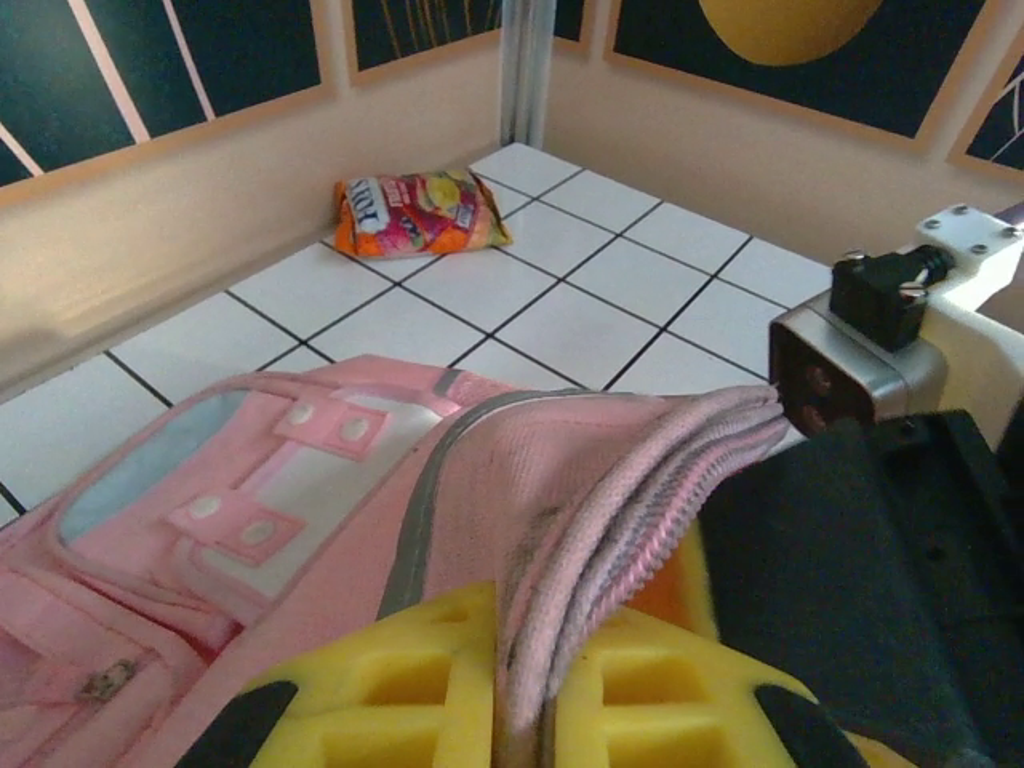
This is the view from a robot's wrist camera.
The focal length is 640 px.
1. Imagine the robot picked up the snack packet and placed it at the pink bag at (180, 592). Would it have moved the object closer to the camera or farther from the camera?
closer
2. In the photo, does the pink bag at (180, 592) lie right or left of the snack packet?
left
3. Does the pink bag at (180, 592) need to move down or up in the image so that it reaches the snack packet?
up
